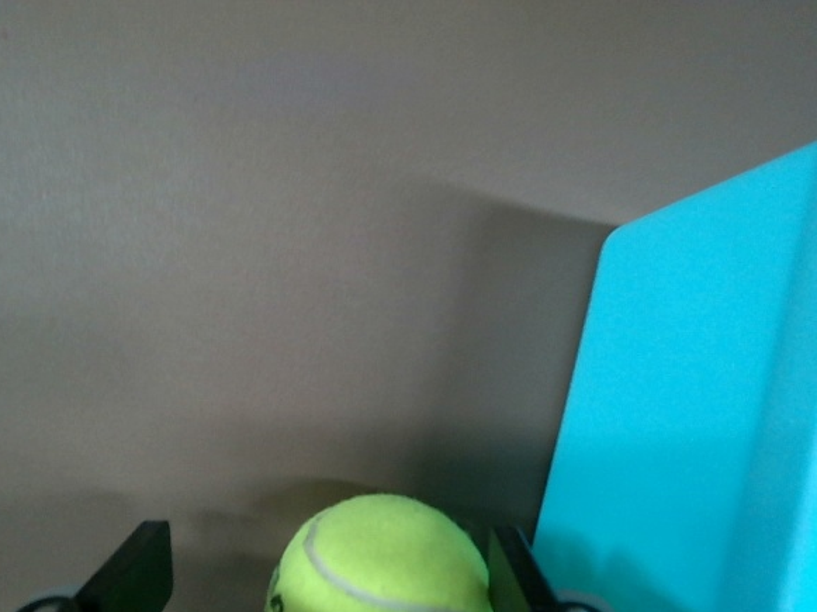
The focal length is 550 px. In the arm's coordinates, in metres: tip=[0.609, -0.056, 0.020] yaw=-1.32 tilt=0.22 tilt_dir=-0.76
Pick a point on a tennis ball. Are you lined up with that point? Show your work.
Tennis ball: at (384, 583)
Where the gripper would land: (334, 538)
Offset right in the image ~ 0.008 m
Offset up in the image ~ 0.001 m
Image right, in the arm's axes = (cos(yaw), sin(yaw)) = (cos(-1.32), sin(-1.32)) = (0.248, -0.969)
Image up, in the arm's axes = (-sin(yaw), cos(yaw)) = (0.969, 0.248)
Move = offset right * image right + offset up * image up = 0.008 * (0.248, -0.969) + 0.001 * (0.969, 0.248) = (0.003, -0.008) m
Target = tip + move = (0.609, -0.056) + (0.003, -0.008) = (0.612, -0.064) m
Distance to move = sqrt(0.003**2 + (-0.008)**2) = 0.009 m
Lined up (within 0.02 m)? 0.009 < 0.02, so yes
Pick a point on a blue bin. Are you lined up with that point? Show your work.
Blue bin: at (684, 424)
Where the gripper would land: (334, 538)
Offset right in the image ~ 0.084 m
Offset up in the image ~ 0.037 m
Image right, in the arm's axes = (cos(yaw), sin(yaw)) = (cos(-1.32), sin(-1.32)) = (0.248, -0.969)
Image up, in the arm's axes = (-sin(yaw), cos(yaw)) = (0.969, 0.248)
Move = offset right * image right + offset up * image up = 0.084 * (0.248, -0.969) + 0.037 * (0.969, 0.248) = (0.057, -0.072) m
Target = tip + move = (0.609, -0.056) + (0.057, -0.072) = (0.666, -0.128) m
Distance to move = sqrt(0.057**2 + (-0.072)**2) = 0.092 m
Lined up (within 0.02 m)? 0.092 >= 0.02, so no
